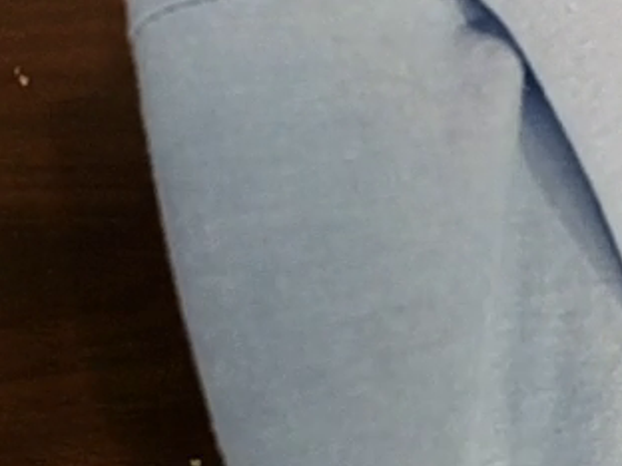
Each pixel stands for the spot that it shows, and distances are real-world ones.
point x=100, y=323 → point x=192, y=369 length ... 26 mm
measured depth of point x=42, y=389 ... 159 mm
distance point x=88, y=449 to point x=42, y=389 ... 19 mm
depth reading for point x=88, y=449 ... 159 mm
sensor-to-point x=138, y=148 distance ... 168 mm
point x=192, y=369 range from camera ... 165 mm
